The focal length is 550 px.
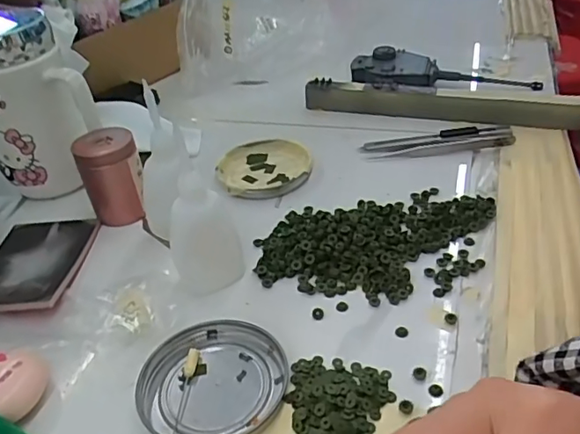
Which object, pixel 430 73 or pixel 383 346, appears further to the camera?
pixel 430 73

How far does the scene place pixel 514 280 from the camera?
13.22 inches

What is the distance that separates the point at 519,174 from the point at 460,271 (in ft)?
0.408

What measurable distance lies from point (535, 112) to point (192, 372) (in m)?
0.366

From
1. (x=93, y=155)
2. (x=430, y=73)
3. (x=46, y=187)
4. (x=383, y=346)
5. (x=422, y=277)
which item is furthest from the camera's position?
(x=430, y=73)

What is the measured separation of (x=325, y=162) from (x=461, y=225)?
136 mm

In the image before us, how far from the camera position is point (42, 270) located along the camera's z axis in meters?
0.382

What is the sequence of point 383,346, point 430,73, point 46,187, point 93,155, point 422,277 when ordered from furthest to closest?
point 430,73, point 46,187, point 93,155, point 422,277, point 383,346

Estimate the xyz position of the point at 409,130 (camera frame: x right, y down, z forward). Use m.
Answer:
(0.111, -0.080, 0.508)

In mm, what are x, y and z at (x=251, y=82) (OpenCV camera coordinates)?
(-45, -157, 642)

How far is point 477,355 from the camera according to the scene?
0.302 m

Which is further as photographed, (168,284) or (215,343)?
(168,284)

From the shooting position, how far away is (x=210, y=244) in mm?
352

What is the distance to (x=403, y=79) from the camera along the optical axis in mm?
551

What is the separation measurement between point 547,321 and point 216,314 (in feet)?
0.635

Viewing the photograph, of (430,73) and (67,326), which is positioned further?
(430,73)

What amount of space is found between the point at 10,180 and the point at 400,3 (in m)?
0.715

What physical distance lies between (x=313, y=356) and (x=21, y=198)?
0.987 feet

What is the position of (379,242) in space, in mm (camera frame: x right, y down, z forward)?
(61, 17, 371)

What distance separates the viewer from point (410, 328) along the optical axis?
0.321 metres

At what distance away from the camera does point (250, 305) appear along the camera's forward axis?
0.348 m

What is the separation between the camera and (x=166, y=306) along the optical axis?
338 millimetres

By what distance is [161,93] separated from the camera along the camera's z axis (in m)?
0.641
